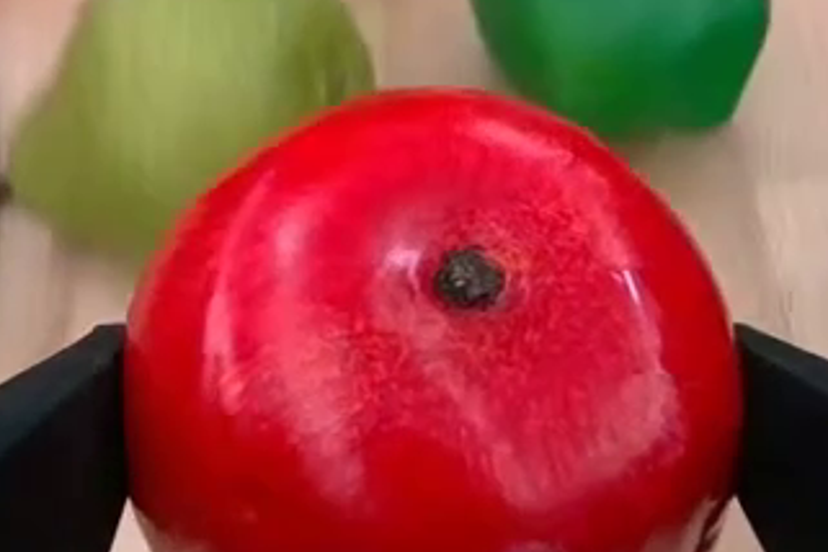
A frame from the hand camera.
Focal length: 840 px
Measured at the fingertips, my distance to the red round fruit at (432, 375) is 3.1 cm.
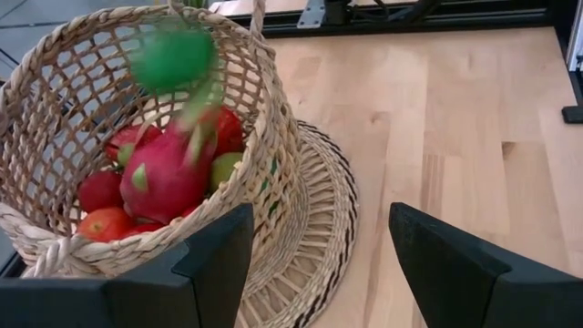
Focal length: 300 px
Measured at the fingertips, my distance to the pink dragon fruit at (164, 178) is 22.5 cm.
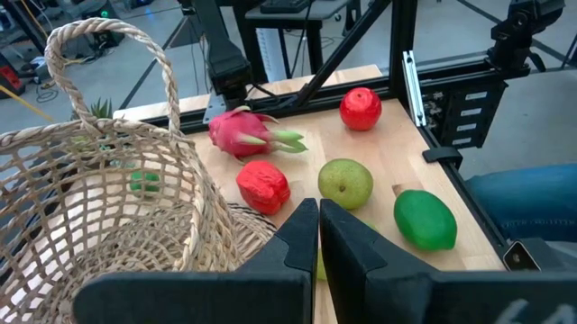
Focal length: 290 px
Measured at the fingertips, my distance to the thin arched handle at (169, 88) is 23.4 cm.
